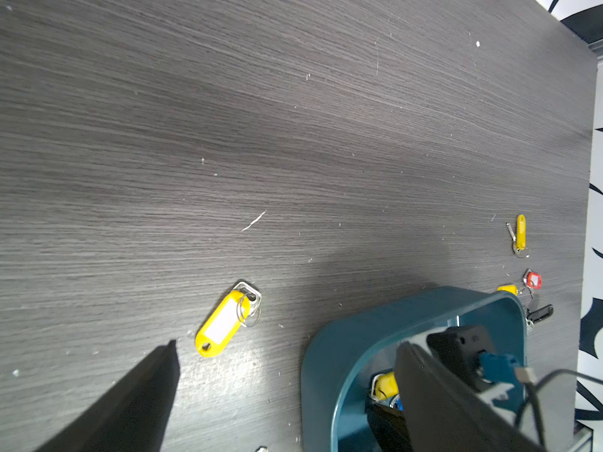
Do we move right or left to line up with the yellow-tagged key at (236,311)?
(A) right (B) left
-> (B)
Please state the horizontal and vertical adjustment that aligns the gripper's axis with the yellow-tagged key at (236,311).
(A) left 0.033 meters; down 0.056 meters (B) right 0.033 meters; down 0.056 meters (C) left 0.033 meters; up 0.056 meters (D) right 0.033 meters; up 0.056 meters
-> (A)
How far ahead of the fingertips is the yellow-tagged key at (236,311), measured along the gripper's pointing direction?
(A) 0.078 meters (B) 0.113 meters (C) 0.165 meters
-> (A)
